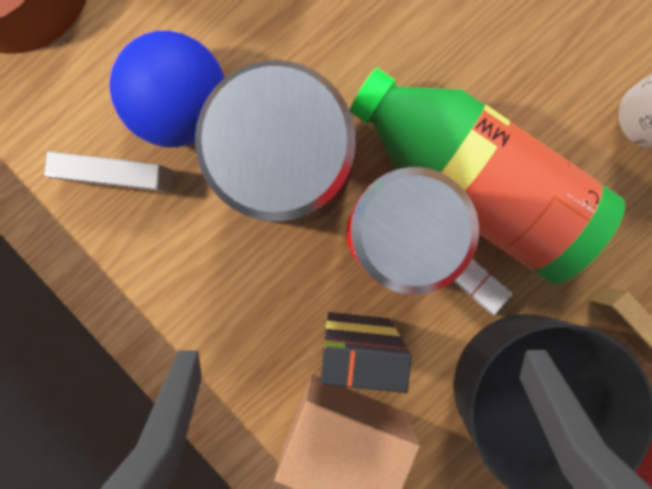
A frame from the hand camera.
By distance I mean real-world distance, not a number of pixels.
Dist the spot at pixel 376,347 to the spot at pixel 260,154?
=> 104 mm
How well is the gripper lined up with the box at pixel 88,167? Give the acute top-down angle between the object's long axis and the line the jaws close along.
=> 6 degrees
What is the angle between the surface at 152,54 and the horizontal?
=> 21 degrees
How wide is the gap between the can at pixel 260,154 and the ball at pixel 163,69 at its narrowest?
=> 12 mm
